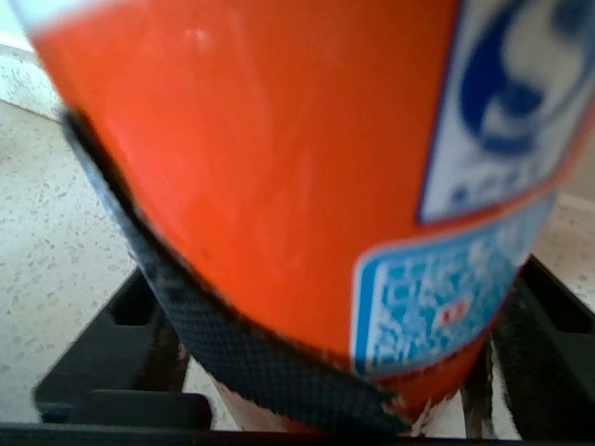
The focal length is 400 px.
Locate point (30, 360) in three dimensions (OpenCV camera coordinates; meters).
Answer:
(-0.110, 0.056, 0.164)

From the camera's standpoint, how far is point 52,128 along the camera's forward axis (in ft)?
0.961

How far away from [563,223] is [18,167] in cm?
30.4

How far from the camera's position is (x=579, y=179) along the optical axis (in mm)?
138

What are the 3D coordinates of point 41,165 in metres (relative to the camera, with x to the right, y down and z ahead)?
(-0.166, -0.038, 0.261)

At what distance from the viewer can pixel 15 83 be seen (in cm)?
29.8

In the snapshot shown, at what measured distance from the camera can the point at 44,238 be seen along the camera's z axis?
0.214 metres

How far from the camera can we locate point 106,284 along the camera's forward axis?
7.46 inches

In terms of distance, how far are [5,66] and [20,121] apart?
3.9 centimetres

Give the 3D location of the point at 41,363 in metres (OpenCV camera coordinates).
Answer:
(-0.104, 0.057, 0.163)

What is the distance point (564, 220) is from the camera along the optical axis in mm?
148

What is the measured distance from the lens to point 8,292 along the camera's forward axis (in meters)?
0.190

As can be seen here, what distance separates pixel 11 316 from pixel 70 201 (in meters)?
0.077

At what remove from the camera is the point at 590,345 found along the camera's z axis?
7.2 cm

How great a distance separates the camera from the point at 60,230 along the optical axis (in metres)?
0.218
